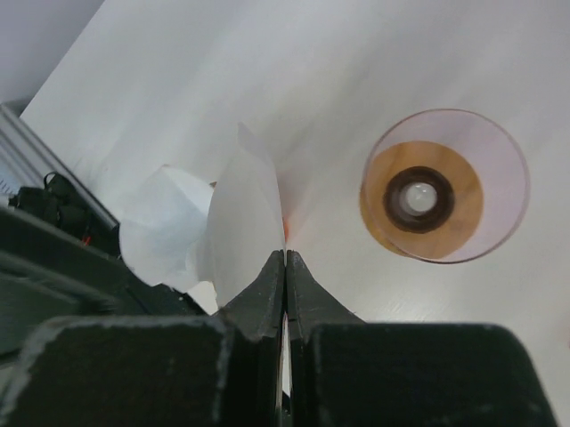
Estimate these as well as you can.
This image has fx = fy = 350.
width of the dripper at [442, 185]? Answer: 15.4 centimetres.
How far from the camera would you say the dripper at [442, 185] is? Answer: 34.4 centimetres.
